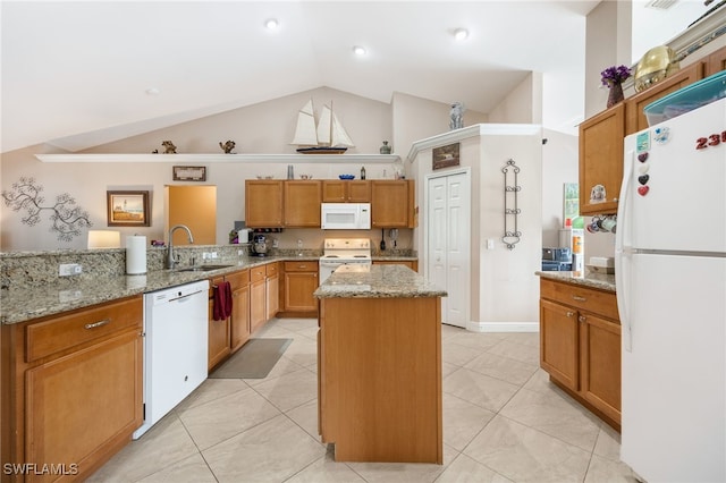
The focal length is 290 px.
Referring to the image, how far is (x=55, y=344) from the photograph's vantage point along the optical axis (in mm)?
1241

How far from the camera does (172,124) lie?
18.4 ft

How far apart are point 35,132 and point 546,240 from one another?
954 cm

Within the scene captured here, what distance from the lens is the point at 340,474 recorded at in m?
1.48

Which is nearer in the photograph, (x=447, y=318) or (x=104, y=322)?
(x=104, y=322)

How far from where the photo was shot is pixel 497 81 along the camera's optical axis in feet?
14.2

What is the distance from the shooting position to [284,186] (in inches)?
191

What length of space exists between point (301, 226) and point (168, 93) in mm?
2976

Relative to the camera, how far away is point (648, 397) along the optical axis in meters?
1.32

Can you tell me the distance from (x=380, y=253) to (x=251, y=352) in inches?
104

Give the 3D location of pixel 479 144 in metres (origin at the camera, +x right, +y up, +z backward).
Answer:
(1.48, 1.24, -3.74)

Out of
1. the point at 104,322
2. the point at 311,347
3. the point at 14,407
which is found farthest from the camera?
the point at 311,347

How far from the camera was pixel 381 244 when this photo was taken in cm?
513

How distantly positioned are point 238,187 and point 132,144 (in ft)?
7.86

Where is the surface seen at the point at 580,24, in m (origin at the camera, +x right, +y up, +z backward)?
(2.30, 2.30, -3.11)

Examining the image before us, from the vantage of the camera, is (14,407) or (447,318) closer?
(14,407)

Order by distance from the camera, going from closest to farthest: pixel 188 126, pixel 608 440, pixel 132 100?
pixel 608 440 < pixel 132 100 < pixel 188 126

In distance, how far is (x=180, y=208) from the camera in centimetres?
670

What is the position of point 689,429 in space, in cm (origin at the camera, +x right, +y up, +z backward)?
(128, -74, -115)

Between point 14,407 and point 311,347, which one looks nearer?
point 14,407

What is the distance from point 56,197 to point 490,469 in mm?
7649

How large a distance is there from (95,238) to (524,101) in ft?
24.1

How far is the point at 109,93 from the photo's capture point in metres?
4.34
